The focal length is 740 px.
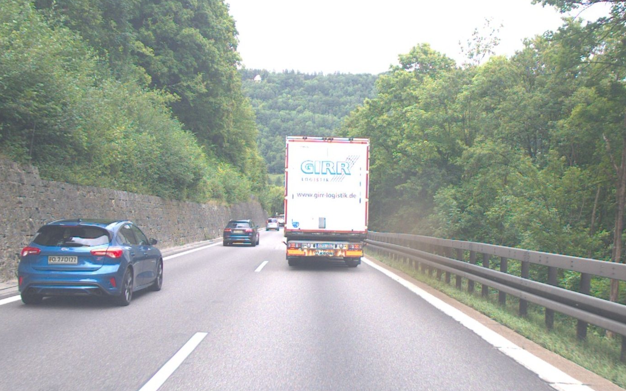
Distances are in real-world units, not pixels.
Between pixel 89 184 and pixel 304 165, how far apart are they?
7.25 m

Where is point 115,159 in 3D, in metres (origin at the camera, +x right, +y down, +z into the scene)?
(-7.33, -1.25, 27.59)

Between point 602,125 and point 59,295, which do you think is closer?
point 59,295

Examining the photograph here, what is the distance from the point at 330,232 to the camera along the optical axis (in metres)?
21.7

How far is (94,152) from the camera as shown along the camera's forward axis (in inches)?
981

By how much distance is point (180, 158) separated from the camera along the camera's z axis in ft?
121

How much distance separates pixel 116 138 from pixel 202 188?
2470 centimetres

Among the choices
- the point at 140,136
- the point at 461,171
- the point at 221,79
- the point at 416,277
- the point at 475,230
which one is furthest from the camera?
the point at 221,79

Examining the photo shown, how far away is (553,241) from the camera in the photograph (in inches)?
1064

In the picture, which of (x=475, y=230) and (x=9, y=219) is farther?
(x=475, y=230)

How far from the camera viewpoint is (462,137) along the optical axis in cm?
5104

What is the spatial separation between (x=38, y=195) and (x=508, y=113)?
30.1 metres

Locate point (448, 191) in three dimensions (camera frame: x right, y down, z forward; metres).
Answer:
(9.25, -0.26, 50.12)

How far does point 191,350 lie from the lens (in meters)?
8.71

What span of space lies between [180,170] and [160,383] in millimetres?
30700

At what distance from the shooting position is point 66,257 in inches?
438

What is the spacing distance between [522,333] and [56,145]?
15384mm

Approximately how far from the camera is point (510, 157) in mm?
40465

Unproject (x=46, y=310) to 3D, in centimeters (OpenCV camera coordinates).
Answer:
(-432, 178, 1202)

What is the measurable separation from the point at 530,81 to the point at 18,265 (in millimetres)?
41057

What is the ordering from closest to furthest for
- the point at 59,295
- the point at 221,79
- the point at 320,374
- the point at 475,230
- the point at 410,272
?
the point at 320,374 < the point at 59,295 < the point at 410,272 < the point at 475,230 < the point at 221,79

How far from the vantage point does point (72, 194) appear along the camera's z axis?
22050 millimetres
